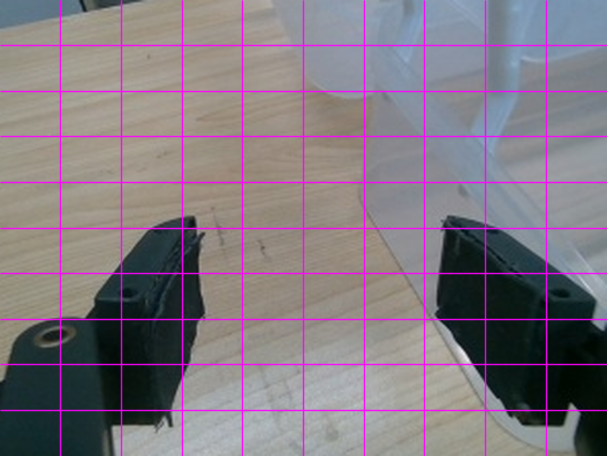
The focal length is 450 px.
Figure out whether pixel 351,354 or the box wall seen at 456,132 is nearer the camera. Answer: Looks like the box wall seen at 456,132.
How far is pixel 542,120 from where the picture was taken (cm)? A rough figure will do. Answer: 32 centimeters or so.
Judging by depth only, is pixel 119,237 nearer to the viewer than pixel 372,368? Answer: No
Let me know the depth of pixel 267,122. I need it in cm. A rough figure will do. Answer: Pixel 267,122 sits about 31 centimeters away.
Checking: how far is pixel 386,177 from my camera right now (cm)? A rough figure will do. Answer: Pixel 386,177 sits about 23 centimeters away.
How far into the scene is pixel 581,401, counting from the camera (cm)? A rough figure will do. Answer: 7 centimeters, roughly.
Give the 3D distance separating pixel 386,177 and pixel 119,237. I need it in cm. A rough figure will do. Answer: I get 15 centimeters.
